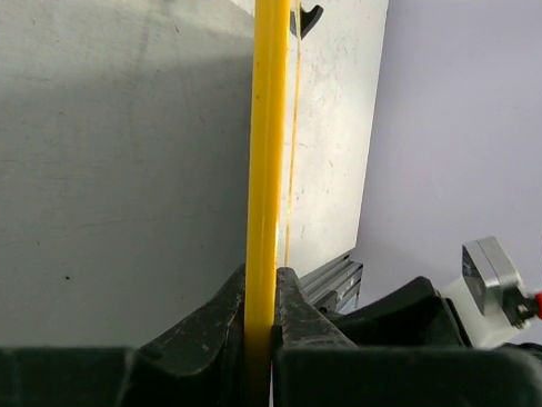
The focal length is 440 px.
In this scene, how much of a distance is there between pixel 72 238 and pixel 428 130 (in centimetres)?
71.7

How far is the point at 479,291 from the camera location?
11.76 inches

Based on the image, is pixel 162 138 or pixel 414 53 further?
pixel 414 53

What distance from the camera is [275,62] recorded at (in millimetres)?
87

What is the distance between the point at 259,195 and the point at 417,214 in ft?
2.522

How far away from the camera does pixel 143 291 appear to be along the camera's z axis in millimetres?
253

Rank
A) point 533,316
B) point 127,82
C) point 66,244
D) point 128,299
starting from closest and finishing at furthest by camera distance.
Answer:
1. point 66,244
2. point 127,82
3. point 128,299
4. point 533,316

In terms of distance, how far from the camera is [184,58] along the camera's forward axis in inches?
10.29

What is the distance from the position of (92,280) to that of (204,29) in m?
0.165

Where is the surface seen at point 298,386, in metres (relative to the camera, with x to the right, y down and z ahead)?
(0.002, 0.014, 0.031)

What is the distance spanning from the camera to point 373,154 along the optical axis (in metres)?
0.830

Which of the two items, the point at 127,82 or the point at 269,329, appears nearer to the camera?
the point at 269,329

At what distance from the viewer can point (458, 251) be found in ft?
2.574

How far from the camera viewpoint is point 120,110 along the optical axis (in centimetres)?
21.9

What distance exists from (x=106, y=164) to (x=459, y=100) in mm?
714

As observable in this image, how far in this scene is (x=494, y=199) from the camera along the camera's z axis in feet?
2.487

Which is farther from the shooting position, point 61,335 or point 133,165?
point 133,165

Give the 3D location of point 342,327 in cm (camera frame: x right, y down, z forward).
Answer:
(5.6, 9.7, 33.5)

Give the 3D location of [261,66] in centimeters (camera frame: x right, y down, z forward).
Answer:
(-0.2, -2.7, 8.7)

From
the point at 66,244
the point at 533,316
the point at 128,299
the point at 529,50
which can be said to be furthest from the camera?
the point at 529,50

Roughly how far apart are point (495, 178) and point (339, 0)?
442mm

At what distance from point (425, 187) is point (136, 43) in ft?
2.225

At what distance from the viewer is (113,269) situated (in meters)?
0.228
